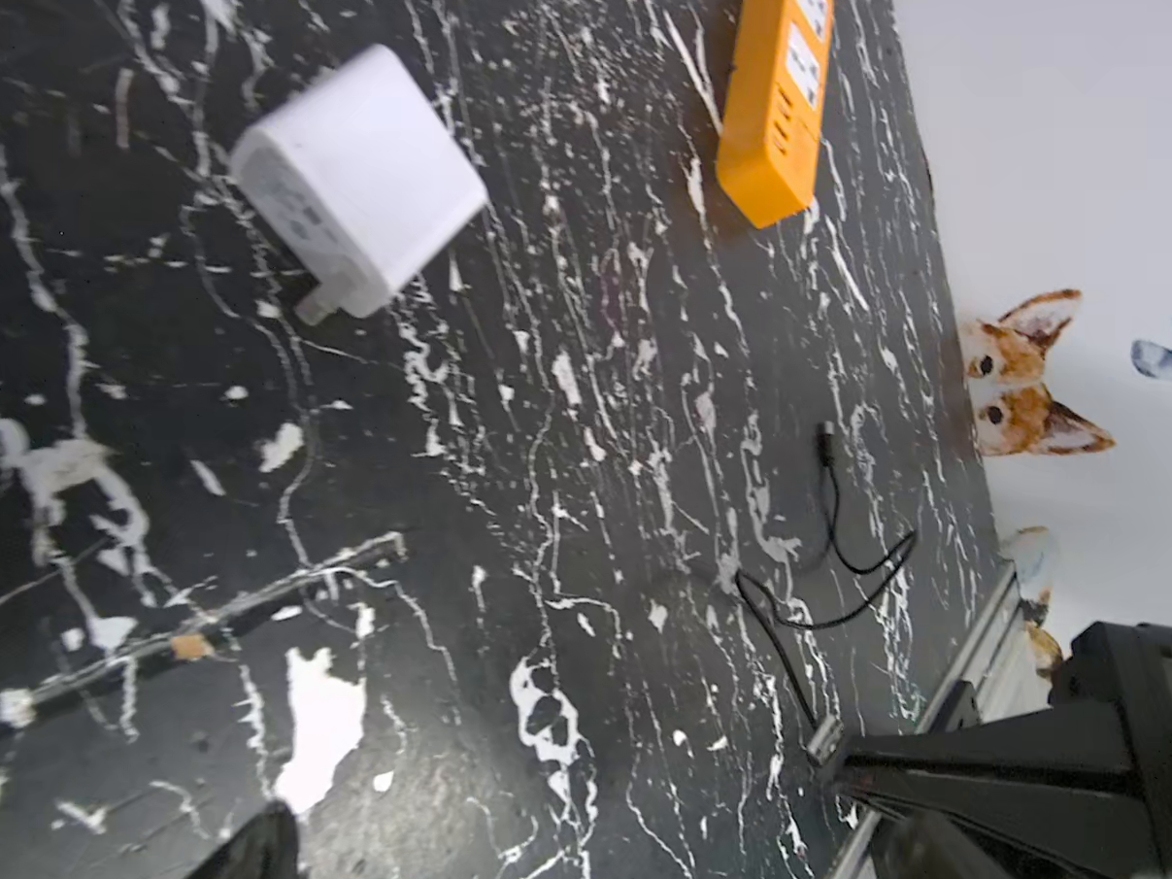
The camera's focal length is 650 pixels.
**Question:** Towing the orange power strip at column 784, row 38 and the white cube charger at column 350, row 167 away from the lens together, is the orange power strip at column 784, row 38 the trailing one?
**Answer:** No.

**Question:** If a tool must reach the white cube charger at column 350, row 167 from the side facing the orange power strip at column 784, row 38, is that left or right, from the camera's view?
**Answer:** Right.

**Question:** Right or left: which direction should I push the orange power strip at column 784, row 38 to close its gap with the photo's centre line?
**Answer:** Left.

